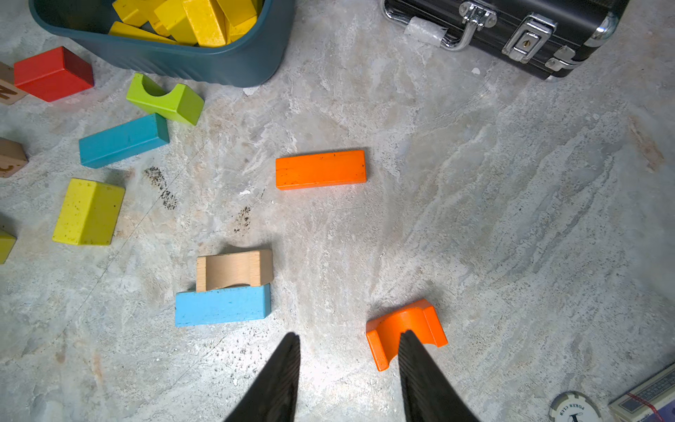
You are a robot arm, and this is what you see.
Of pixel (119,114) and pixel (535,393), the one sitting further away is pixel (119,114).
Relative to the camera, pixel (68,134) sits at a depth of 10.6 inches.
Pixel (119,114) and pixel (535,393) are 19.6 inches apart.
